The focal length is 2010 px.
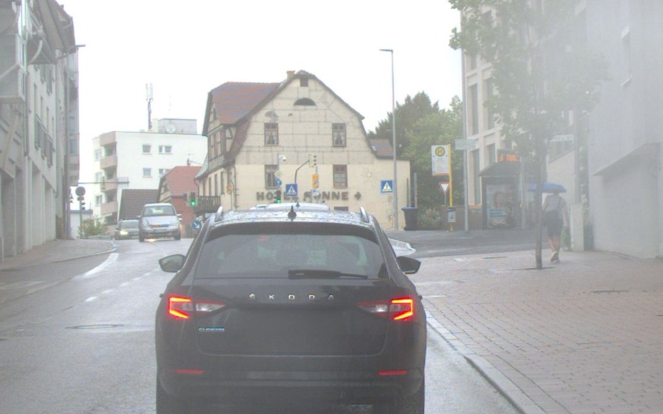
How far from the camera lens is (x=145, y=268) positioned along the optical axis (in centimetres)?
1209

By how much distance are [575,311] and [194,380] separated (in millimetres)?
15993

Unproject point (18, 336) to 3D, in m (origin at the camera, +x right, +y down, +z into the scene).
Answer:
(-3.72, 1.53, 23.96)

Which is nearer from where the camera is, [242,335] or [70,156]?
[242,335]

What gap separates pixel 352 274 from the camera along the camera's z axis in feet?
40.1

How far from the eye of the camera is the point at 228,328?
1216cm

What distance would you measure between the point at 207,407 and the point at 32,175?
4979 centimetres

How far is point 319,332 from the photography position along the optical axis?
39.9ft

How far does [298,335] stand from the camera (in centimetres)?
1214

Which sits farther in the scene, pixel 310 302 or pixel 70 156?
pixel 70 156

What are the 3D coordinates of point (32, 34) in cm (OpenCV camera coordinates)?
(-817, -469, 5504)

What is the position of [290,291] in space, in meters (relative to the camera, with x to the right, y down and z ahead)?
(-0.25, 0.51, 12.19)

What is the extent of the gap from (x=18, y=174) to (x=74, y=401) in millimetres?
43802

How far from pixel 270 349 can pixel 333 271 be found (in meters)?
0.61

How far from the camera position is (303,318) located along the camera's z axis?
12.1 metres

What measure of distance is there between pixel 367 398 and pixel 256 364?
0.70 metres

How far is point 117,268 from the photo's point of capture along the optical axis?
12.1 meters

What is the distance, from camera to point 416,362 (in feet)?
40.0

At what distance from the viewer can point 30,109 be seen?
58423mm

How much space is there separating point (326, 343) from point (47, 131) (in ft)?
176
